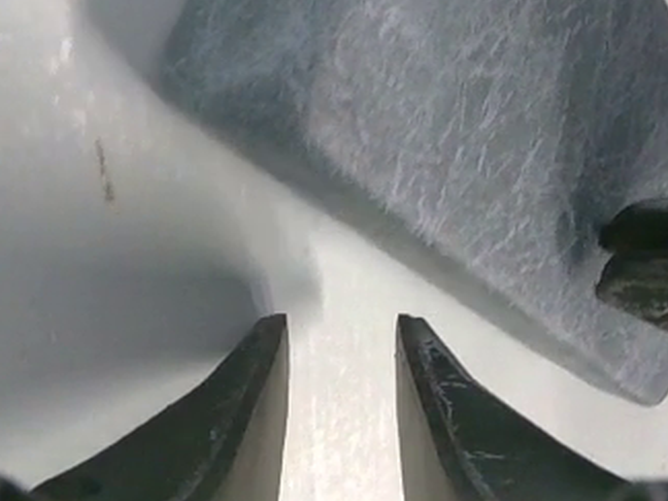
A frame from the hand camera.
Query: Is point (652, 205) further back in the scene than point (475, 413)? Yes or no?
Result: Yes
Query: What's the z-distance of point (656, 95) from the camera?
Result: Roughly 0.147m
Query: Kindly provide the distance between point (242, 295) and point (132, 285).
Result: Roughly 0.023m
